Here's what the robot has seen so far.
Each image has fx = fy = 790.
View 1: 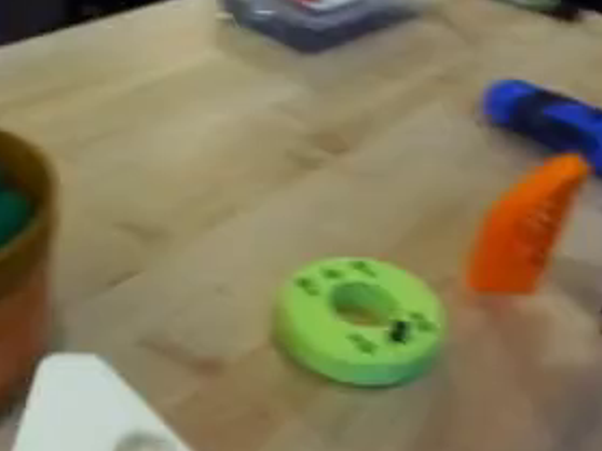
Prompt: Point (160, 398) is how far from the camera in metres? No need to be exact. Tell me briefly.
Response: Depth: 0.37 m.

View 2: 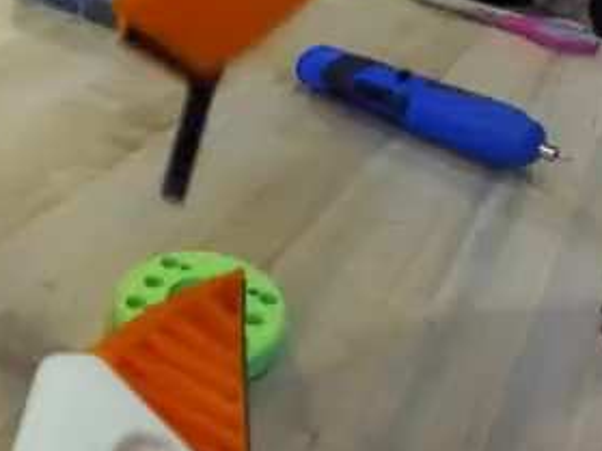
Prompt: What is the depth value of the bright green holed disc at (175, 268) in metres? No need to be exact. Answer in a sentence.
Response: The depth is 0.42 m.

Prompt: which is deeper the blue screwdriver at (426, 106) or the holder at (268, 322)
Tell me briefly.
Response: Farther: the blue screwdriver

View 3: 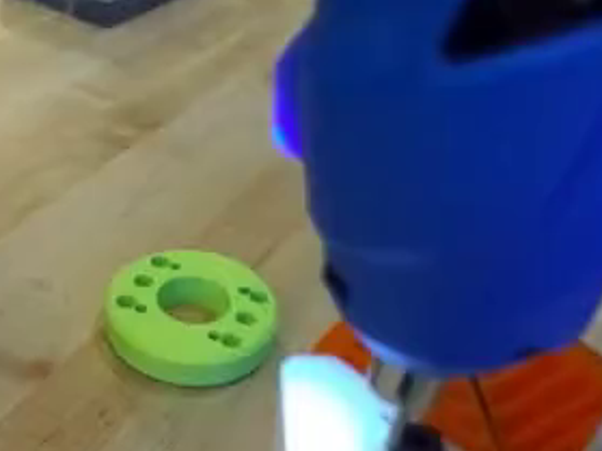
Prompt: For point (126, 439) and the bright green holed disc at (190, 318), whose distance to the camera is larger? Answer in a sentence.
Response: The bright green holed disc at (190, 318) is further away.

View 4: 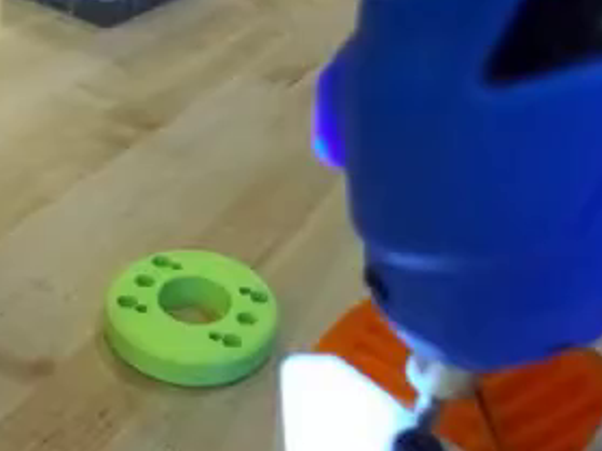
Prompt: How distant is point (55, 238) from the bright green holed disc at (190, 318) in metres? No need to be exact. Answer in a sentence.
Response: My estimate is 0.10 m.

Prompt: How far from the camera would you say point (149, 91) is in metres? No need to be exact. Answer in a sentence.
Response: Its depth is about 0.62 m.

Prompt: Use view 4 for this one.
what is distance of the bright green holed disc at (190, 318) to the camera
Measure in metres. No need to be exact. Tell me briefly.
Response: 0.41 m, roughly.

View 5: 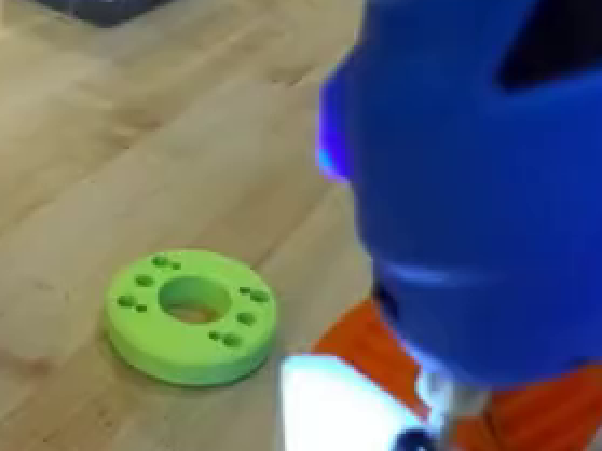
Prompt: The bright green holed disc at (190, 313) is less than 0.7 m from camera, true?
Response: yes

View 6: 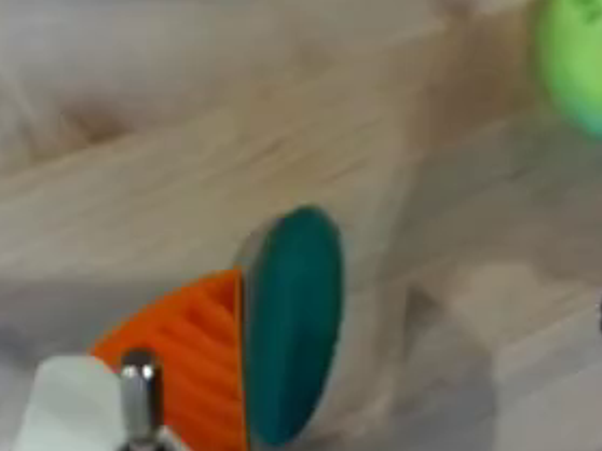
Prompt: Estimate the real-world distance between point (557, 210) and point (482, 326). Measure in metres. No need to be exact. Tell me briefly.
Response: roughly 0.06 m

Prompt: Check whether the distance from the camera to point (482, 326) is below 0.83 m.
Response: yes

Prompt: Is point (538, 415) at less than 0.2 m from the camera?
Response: no

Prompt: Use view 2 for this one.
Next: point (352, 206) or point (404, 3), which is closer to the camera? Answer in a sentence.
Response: It's point (352, 206).

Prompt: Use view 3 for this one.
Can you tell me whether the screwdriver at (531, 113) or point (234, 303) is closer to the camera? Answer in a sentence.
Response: Pretty sure it's the screwdriver at (531, 113).

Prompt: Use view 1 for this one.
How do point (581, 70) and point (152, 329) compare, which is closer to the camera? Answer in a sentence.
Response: Point (152, 329) is closer.

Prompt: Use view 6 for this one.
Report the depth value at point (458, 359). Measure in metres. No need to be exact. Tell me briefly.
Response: Somewhere near 0.33 m.

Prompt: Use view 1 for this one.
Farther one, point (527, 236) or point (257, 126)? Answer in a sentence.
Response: It's point (257, 126).

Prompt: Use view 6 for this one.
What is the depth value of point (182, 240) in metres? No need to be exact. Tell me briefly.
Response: 0.30 m from the camera.

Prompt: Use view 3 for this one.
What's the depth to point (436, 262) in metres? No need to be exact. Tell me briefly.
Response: Roughly 0.11 m from the viewpoint.

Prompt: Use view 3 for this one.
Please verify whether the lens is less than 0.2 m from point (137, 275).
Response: no

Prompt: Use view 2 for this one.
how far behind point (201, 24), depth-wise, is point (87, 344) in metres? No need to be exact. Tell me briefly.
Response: 0.26 m.

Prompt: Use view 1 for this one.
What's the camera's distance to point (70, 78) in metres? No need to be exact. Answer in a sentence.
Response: I'd say 0.65 m.

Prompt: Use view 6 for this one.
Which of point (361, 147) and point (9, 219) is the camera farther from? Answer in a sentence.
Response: Point (361, 147) sits farther back.

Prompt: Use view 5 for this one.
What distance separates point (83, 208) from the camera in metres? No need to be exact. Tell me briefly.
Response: 0.48 m from the camera.

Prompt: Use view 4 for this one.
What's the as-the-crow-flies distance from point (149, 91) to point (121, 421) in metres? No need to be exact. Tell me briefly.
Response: Close to 0.34 m.

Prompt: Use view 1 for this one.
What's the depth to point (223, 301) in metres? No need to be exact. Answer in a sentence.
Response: It's 0.44 m away.

